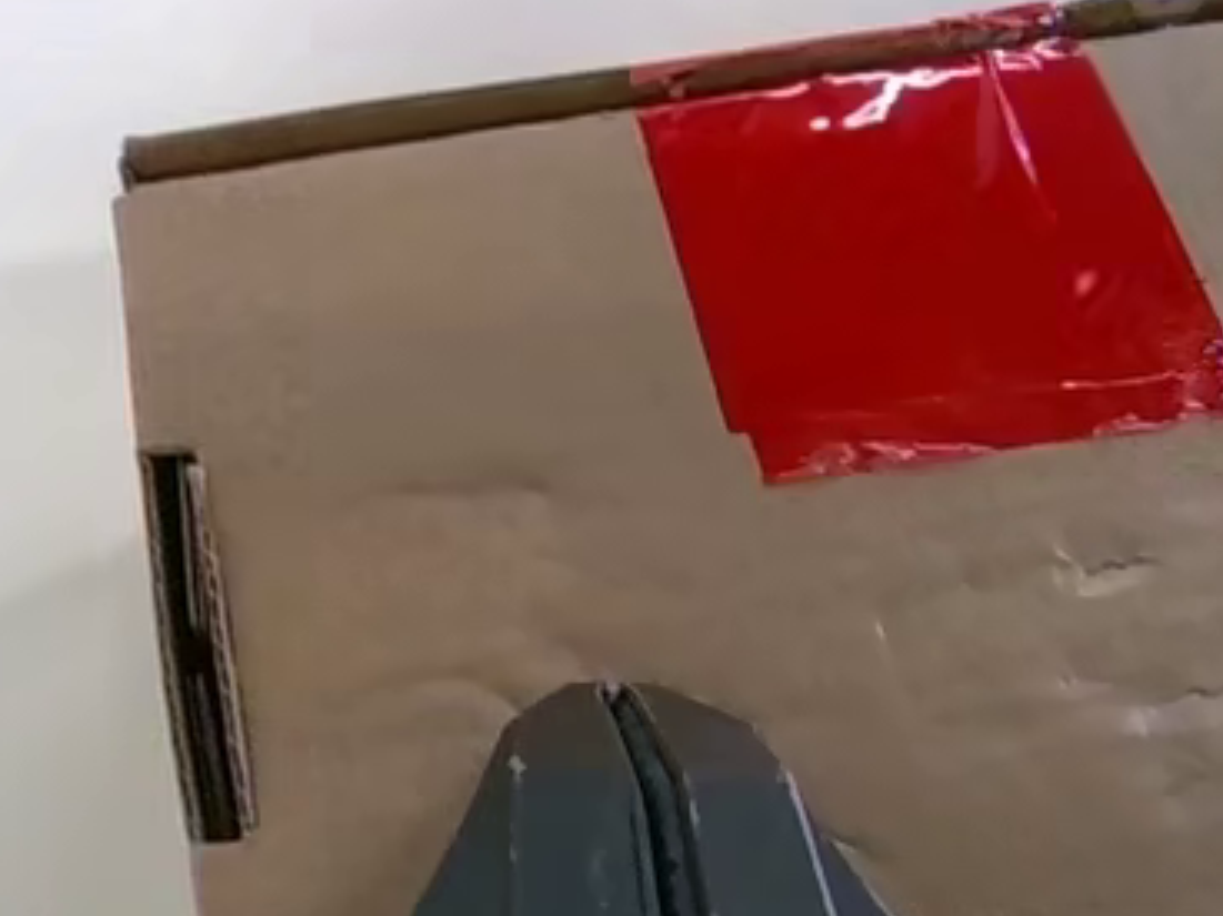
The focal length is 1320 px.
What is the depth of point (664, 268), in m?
0.117
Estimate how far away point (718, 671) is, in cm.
10.4
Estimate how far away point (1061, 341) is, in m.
0.114
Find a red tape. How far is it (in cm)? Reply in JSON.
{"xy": [924, 254], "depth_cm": 11.8}
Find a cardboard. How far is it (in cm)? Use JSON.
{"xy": [854, 601], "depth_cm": 10.6}
